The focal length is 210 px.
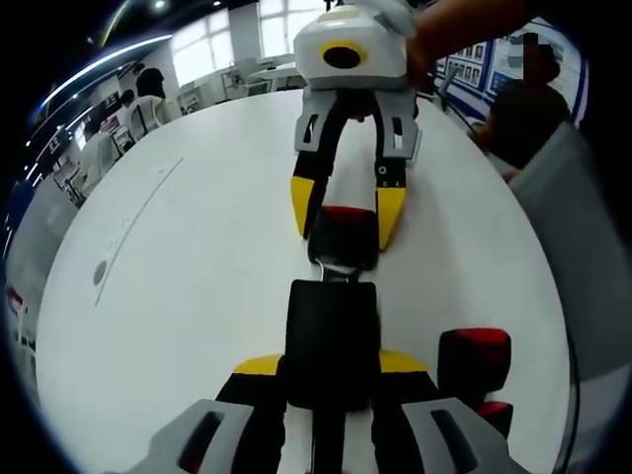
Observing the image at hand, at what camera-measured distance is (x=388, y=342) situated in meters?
0.126

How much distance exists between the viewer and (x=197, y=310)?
0.140m

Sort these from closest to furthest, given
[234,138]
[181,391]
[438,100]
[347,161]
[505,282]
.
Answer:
[181,391] < [505,282] < [347,161] < [234,138] < [438,100]

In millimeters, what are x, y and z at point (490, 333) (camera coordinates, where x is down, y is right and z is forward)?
(51, 105, 97)

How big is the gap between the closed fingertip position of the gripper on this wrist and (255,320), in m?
0.059

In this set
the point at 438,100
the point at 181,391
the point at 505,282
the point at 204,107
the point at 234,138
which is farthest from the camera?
the point at 204,107

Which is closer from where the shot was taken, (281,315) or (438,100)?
(281,315)

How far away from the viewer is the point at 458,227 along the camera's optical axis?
17.8cm

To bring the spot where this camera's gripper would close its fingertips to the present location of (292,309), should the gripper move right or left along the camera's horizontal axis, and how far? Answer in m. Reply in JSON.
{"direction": "left", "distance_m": 0.021}

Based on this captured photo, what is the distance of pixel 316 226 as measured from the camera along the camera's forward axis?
0.152m

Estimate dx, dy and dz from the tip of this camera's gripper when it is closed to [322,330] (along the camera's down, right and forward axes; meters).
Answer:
(-0.020, -0.006, -0.016)

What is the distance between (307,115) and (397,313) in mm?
168

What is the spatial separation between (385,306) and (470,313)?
0.072 meters

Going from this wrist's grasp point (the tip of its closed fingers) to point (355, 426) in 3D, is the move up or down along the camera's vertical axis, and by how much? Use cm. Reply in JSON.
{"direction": "down", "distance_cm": 4.7}

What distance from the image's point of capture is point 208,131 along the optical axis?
1.164 feet

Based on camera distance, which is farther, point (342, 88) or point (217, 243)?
point (217, 243)

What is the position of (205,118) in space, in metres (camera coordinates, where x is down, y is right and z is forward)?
(-0.386, -0.346, 0.433)

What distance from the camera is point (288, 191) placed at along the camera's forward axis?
0.690 ft

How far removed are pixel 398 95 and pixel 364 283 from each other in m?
0.140

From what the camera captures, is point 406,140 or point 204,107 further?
point 204,107

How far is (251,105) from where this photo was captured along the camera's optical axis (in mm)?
444

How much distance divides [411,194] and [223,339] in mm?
220

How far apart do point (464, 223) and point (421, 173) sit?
3.38 inches

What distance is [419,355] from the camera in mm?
119

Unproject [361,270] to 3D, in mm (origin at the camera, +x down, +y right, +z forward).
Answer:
(12, 25, 149)

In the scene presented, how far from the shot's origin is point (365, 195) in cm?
20.3

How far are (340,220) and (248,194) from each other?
121 millimetres
